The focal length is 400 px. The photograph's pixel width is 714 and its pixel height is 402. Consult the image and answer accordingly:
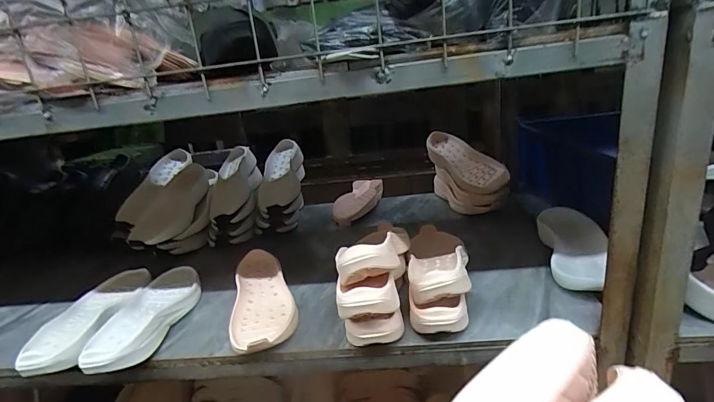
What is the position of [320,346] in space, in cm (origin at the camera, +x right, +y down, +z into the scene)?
(-5.4, 21.5, 59.3)

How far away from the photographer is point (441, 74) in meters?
0.443

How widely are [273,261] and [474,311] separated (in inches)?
15.59

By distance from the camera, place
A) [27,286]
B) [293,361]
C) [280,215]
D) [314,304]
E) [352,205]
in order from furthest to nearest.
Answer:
[27,286]
[352,205]
[280,215]
[314,304]
[293,361]

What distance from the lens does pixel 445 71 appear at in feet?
1.456

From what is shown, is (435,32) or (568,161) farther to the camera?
(568,161)

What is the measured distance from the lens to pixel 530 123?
1.175 m

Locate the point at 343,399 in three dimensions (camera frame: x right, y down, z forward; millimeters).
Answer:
(-44, 660, 1338)

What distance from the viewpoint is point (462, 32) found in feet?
1.434

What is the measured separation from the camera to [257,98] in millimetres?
475

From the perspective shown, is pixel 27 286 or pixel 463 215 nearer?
pixel 463 215

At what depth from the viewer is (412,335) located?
0.585m

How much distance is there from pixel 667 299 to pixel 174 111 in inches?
25.87

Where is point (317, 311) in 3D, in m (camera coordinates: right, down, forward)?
(-0.067, 0.189, 0.685)

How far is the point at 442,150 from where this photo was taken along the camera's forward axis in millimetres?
1128

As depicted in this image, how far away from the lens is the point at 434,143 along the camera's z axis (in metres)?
1.140

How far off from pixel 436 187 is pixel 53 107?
89.1 cm

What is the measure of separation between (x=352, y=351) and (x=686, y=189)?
464mm

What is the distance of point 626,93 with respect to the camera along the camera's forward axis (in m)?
0.431

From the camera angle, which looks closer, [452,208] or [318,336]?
[318,336]

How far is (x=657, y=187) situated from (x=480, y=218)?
0.501 meters

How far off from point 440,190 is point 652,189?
2.246 ft

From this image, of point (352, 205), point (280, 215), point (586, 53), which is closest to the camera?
point (586, 53)
